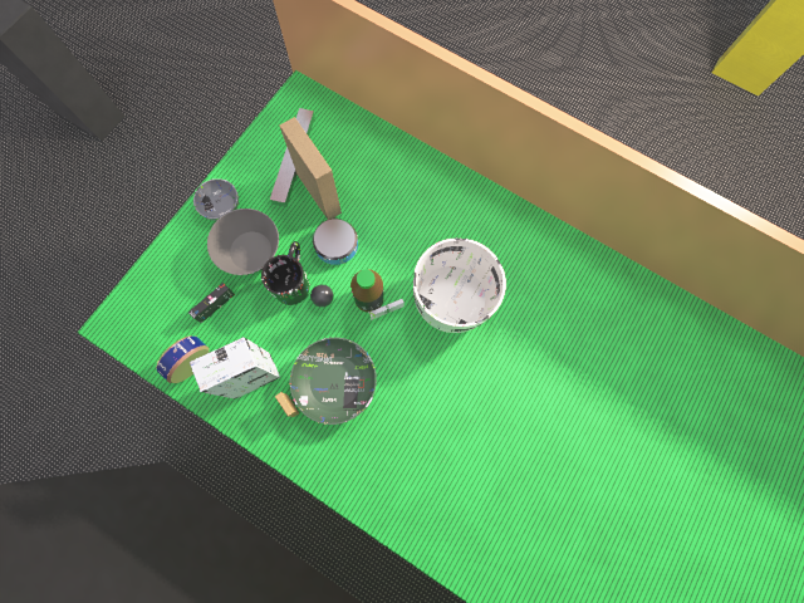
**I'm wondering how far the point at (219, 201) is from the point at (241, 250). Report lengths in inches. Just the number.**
4.6

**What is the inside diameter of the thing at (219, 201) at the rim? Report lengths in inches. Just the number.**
3.2

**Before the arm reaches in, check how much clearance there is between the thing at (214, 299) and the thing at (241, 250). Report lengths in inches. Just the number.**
0.9

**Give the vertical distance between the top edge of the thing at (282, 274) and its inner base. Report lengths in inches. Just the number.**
3.1

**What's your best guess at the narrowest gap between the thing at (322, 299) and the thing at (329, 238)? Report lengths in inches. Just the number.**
1.9

